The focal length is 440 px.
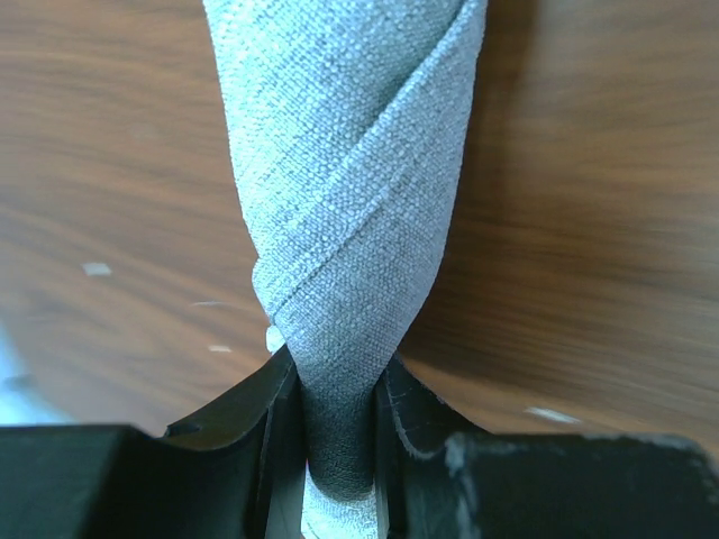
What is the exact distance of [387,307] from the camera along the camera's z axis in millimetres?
102

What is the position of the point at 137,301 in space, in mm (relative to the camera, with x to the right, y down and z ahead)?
(-123, 15, 234)

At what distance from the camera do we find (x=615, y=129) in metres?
0.09

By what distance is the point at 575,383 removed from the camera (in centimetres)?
12.7

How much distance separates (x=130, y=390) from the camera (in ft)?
0.99

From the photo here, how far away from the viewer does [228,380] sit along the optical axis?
22.6 cm

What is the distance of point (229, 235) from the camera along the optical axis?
0.558ft

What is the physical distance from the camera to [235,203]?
0.16 metres

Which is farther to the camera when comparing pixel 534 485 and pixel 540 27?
pixel 540 27

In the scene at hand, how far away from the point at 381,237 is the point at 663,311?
0.07m

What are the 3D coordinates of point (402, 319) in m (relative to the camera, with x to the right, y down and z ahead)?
(0.009, 0.011, 0.108)

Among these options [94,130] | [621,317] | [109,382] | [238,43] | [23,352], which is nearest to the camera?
[238,43]

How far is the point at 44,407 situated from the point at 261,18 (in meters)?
0.51

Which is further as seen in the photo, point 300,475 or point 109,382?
point 109,382

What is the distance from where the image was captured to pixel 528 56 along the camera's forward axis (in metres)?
0.09

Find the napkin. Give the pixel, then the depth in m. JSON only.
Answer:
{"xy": [347, 226], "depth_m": 0.089}

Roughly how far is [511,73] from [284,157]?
0.177ft

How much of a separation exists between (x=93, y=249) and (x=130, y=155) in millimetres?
81
